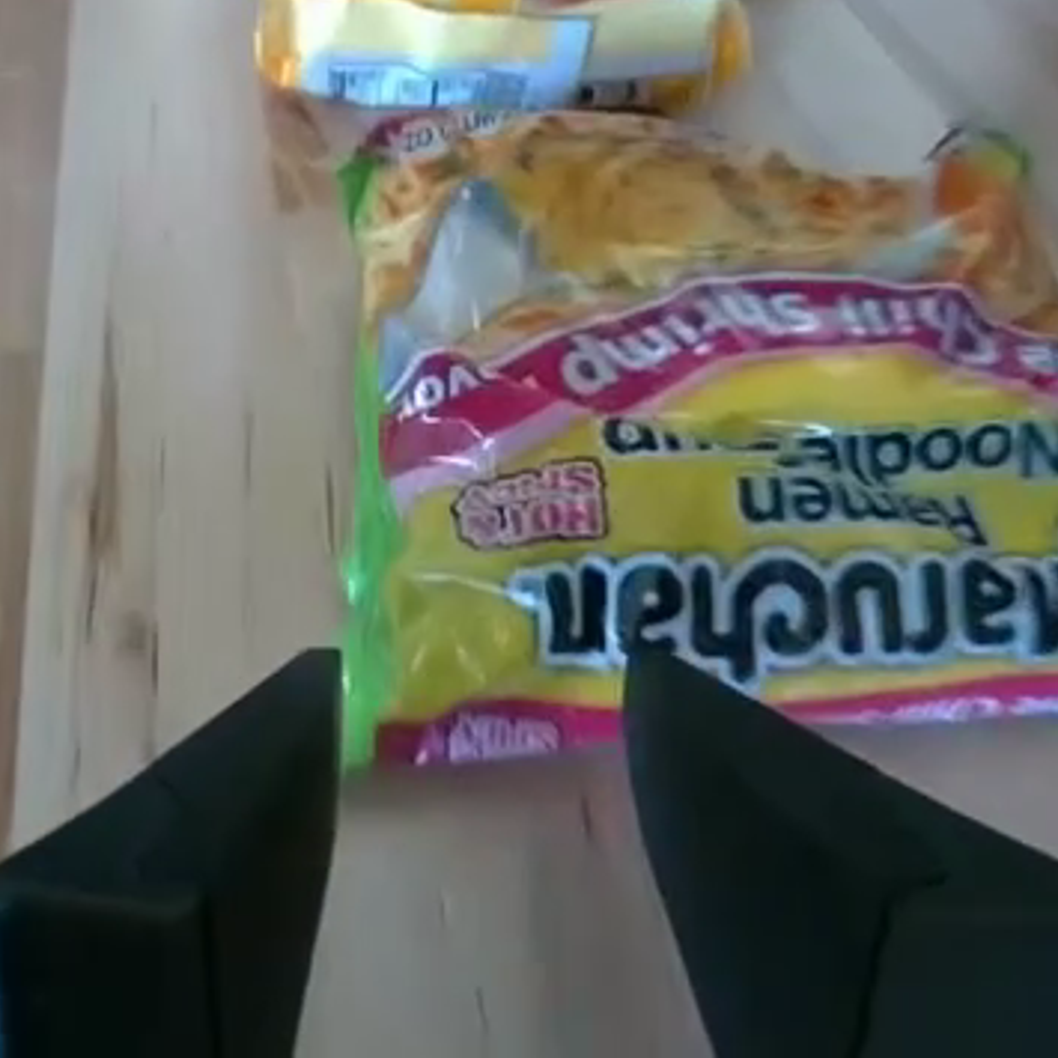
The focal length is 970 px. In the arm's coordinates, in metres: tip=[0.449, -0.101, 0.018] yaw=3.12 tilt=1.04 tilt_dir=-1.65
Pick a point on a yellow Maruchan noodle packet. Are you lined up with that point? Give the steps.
Yellow Maruchan noodle packet: pixel (764, 445)
Going straight down, the gripper lands at: (480, 752)
Offset right in the image: about 0.036 m
Offset up in the image: about 0.034 m
Image right, in the arm's axes = (cos(yaw), sin(yaw)) = (cos(3.12), sin(3.12)) = (-1.000, 0.022)
Image up, in the arm's axes = (-sin(yaw), cos(yaw)) = (-0.022, -1.000)
Move = offset right * image right + offset up * image up = 0.036 * (-1.000, 0.022) + 0.034 * (-0.022, -1.000) = (-0.037, -0.033) m
Goal = tip + move = (0.449, -0.101) + (-0.037, -0.033) = (0.412, -0.134) m
Distance to move = sqrt((-0.037)^2 + (-0.033)^2) = 0.050 m
Lined up (within 0.02 m)? 0.050 >= 0.02, so no
